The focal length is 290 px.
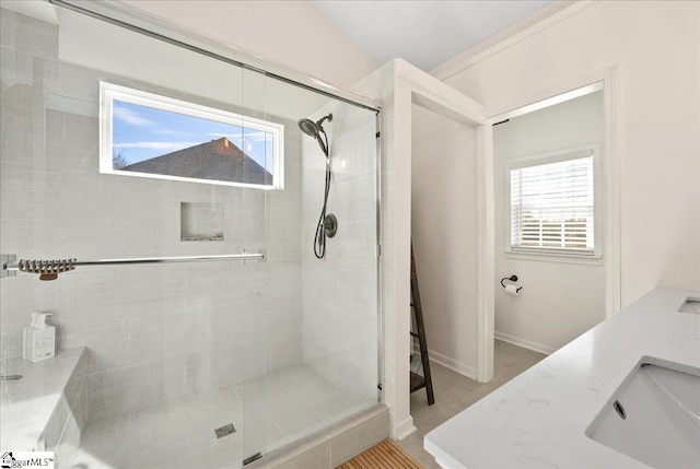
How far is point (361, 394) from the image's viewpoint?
180 centimetres

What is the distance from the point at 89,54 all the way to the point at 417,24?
2208mm

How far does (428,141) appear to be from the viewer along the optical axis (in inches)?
107

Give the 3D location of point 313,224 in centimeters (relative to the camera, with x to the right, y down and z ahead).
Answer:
(-25, -7, 198)

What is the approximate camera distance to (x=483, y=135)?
89.6 inches

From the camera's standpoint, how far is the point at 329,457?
57.5 inches

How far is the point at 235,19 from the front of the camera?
209 centimetres

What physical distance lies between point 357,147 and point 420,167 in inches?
45.0

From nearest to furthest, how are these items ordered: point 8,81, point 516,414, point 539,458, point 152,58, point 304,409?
1. point 539,458
2. point 516,414
3. point 8,81
4. point 152,58
5. point 304,409

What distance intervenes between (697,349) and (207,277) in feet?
6.83

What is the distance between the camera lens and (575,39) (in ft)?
5.88

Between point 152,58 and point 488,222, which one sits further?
point 488,222

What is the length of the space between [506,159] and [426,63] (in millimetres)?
1353

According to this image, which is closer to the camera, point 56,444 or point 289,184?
point 56,444

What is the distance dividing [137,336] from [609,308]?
9.00 feet

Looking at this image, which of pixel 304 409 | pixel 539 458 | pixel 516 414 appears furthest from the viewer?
pixel 304 409

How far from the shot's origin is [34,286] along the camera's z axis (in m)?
1.22

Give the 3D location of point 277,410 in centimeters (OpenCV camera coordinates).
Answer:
(-41, 100, 163)

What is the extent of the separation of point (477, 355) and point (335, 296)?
51.5 inches

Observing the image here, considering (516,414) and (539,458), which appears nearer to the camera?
(539,458)

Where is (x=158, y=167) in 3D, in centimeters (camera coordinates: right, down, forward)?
(-109, -38, 164)

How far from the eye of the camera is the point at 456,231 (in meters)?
2.48

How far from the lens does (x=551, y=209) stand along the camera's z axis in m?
2.86
